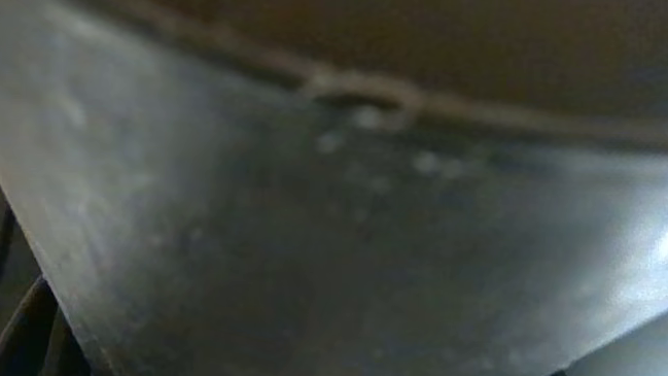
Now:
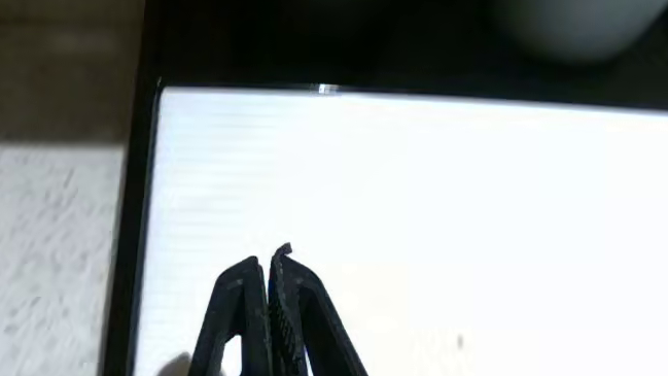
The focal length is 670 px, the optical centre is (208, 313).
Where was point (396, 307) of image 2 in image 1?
out of view
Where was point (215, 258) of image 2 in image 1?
out of view
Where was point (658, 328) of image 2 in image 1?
out of view
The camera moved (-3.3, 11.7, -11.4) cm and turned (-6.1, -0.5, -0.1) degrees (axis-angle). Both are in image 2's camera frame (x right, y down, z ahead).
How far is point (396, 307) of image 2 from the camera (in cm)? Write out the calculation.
In image 1: out of view, so can't triangulate
Estimated depth: about 20.4 cm
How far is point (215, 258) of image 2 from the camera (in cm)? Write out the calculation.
In image 1: out of view, so can't triangulate
Estimated depth: about 21.6 cm
